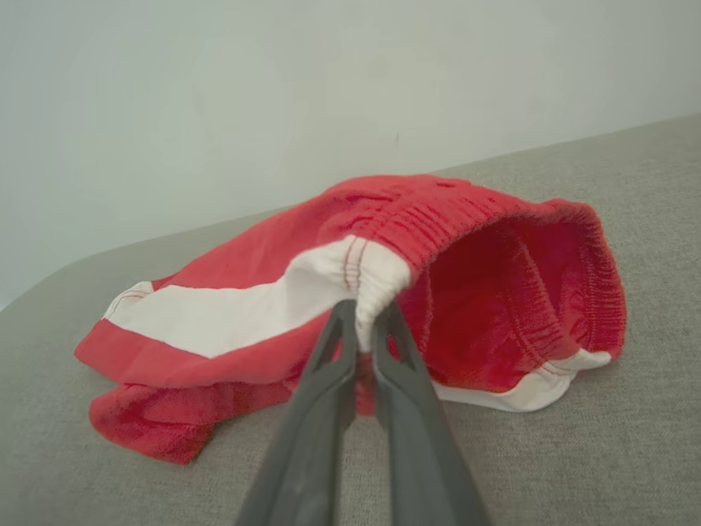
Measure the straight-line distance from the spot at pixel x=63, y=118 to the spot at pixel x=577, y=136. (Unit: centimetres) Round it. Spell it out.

seventy-nine centimetres

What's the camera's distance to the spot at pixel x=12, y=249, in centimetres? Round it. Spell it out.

ninety-one centimetres

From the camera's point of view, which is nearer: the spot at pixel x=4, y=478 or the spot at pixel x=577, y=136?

the spot at pixel x=4, y=478

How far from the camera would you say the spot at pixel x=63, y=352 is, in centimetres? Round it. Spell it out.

thirty-five centimetres

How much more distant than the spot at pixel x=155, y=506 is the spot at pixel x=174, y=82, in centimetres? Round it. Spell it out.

forty-three centimetres

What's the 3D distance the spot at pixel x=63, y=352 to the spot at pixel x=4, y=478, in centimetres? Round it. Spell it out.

twelve centimetres

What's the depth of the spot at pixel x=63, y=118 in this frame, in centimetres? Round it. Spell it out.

seventy centimetres

